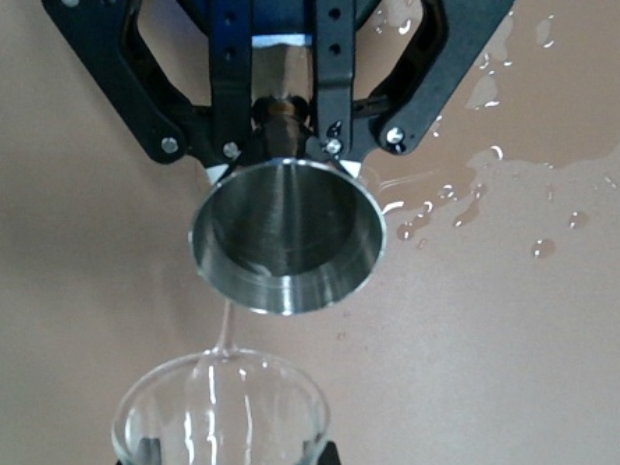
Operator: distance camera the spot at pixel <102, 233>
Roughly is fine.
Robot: ~26 cm
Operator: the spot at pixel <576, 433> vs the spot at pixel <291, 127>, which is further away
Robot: the spot at pixel <576, 433>
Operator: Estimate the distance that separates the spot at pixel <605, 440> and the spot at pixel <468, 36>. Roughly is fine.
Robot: ~35 cm
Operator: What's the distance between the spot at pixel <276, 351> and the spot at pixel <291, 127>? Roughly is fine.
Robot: ~18 cm
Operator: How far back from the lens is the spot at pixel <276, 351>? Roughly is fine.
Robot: ~30 cm
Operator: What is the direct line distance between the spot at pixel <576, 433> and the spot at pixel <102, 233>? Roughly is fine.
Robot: ~34 cm
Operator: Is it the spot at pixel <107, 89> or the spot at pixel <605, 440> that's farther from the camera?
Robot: the spot at pixel <605, 440>
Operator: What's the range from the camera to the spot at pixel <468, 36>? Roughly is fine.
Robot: ~15 cm
